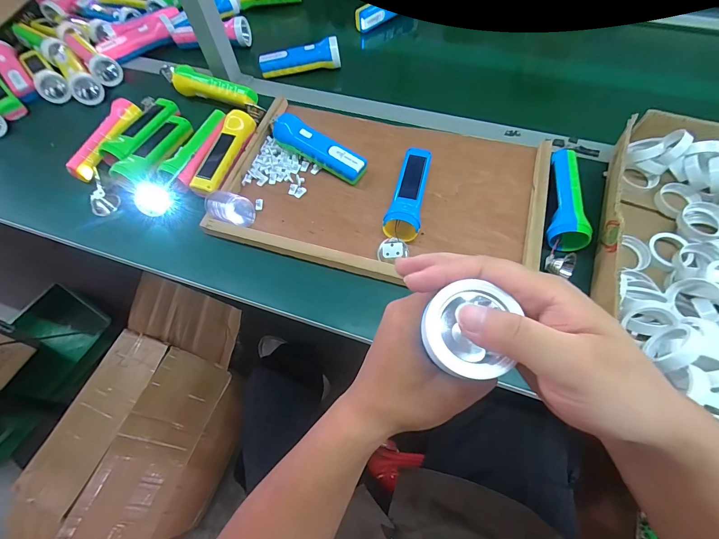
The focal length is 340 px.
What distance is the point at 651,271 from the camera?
1.500 feet

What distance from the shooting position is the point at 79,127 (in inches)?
28.04

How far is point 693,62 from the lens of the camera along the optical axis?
2.911 feet

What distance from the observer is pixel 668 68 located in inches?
36.87

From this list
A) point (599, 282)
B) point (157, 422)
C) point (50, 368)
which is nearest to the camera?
point (599, 282)

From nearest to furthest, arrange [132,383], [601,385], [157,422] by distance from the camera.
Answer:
1. [601,385]
2. [157,422]
3. [132,383]

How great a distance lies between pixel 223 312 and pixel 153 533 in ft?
1.564

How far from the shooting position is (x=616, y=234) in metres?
0.409

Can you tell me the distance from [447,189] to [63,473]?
1016mm

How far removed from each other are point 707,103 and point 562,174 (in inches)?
33.18

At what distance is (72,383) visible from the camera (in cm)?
103.7

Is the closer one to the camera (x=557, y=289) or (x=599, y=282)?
(x=557, y=289)

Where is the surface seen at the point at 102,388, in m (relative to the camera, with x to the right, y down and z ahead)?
(-0.623, 0.289, 0.818)

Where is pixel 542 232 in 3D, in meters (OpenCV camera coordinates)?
(0.251, -0.051, 0.464)

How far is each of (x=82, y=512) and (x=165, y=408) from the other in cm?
21.2

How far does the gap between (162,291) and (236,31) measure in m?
0.645

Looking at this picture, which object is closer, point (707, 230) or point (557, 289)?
point (557, 289)

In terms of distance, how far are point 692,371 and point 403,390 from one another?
307 millimetres

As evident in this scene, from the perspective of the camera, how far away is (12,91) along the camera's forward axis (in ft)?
2.167

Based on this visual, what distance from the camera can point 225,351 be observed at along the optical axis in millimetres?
834

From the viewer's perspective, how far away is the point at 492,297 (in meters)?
0.186

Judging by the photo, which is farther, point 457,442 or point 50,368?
point 50,368

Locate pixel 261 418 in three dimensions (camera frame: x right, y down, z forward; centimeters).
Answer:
(-17.1, 26.1, 59.2)
